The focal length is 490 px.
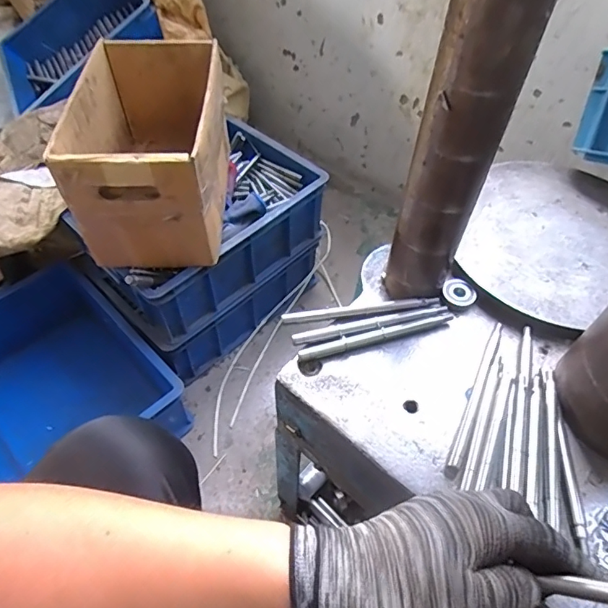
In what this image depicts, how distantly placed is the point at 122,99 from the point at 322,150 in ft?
2.105

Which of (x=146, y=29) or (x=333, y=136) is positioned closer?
(x=146, y=29)

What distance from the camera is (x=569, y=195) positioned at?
0.604 metres

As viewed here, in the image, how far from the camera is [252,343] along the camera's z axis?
100.7 centimetres

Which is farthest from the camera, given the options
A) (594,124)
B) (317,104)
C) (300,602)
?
(317,104)

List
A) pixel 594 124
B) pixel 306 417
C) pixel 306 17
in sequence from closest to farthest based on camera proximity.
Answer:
pixel 306 417 < pixel 594 124 < pixel 306 17

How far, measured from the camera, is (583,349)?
426mm

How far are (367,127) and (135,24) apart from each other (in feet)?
1.845

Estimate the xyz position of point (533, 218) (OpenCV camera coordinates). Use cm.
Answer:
(27.2, -10.2, 57.7)

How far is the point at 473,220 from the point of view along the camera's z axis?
56.9 cm

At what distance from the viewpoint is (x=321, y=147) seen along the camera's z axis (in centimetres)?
134.6

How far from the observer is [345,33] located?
108.0 cm

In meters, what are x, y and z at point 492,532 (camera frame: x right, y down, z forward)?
(0.105, 0.127, 0.270)

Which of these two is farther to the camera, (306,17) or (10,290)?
(306,17)

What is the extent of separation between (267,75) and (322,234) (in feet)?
1.909

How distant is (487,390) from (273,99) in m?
1.150

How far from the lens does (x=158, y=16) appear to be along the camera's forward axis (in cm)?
101.7

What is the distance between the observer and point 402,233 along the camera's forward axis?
1.535 ft

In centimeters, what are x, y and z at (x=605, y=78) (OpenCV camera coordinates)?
(35.4, -26.5, 57.1)

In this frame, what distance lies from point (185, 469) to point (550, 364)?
0.358 meters

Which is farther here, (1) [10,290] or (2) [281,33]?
(2) [281,33]

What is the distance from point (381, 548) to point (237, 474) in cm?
61.4

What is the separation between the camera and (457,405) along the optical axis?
45.1cm
